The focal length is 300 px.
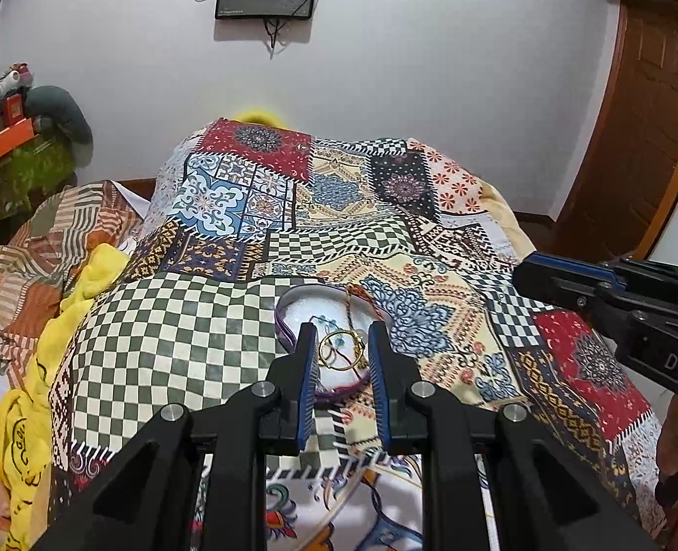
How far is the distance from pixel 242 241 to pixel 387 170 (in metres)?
0.42

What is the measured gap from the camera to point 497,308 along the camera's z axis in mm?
305

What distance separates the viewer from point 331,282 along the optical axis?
31.5cm

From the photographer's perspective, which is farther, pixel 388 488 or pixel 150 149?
pixel 150 149

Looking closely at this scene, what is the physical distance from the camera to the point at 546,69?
1.11 metres

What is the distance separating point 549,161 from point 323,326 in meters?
2.08

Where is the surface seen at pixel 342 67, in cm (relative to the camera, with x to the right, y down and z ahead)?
(1.2, -90.4, 109.5)

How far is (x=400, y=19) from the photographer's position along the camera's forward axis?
3.117ft

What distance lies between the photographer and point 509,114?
4.320 feet

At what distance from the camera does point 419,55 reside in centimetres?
107.8

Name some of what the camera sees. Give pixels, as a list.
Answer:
- wooden door (654,136)
- gold ring earring (341,351)
- purple heart-shaped jewelry box (301,315)
- patchwork bedspread (369,215)

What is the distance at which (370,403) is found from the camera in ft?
0.75

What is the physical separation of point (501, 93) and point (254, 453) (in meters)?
1.78

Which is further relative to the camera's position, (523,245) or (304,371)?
(523,245)

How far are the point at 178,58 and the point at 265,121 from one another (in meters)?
0.52

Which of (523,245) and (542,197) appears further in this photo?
(542,197)

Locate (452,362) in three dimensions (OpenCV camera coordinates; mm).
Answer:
(96, 75, 236)

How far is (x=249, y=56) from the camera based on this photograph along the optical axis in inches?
39.00
